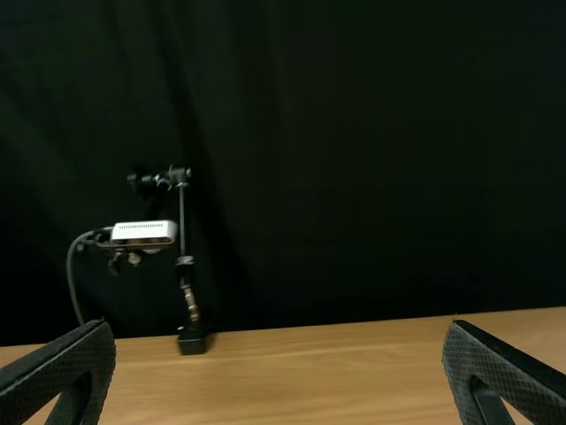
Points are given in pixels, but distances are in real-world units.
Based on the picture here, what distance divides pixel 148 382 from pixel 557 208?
0.792 m

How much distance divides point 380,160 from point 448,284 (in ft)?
1.035

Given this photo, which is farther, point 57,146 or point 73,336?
point 57,146

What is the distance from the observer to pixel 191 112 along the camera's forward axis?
0.615m

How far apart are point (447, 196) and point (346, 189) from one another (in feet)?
0.624

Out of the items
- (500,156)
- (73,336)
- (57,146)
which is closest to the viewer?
(73,336)

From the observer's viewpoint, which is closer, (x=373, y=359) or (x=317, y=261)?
(x=373, y=359)

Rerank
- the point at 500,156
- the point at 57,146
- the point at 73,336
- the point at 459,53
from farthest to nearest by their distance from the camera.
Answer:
the point at 57,146 > the point at 500,156 > the point at 459,53 > the point at 73,336

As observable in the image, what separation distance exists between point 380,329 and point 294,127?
0.389m

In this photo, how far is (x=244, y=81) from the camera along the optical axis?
586mm

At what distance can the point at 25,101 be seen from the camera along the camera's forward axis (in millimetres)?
629

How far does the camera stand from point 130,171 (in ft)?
2.198

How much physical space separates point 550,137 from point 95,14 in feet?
2.608

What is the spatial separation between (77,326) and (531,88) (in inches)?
42.70

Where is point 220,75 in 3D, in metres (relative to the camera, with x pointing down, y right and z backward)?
(-0.237, -0.097, -0.585)

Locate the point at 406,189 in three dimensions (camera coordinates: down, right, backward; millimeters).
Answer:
(-47, 241, -642)

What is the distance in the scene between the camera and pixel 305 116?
602 mm

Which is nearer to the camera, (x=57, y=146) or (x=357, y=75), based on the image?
(x=357, y=75)

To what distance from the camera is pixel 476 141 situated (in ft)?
1.960

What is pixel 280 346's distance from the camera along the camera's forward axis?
0.596 meters

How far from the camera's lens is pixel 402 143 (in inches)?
23.99

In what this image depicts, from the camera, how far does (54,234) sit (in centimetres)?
74.5

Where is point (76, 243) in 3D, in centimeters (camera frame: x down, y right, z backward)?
(4.1, -28.3, -48.0)
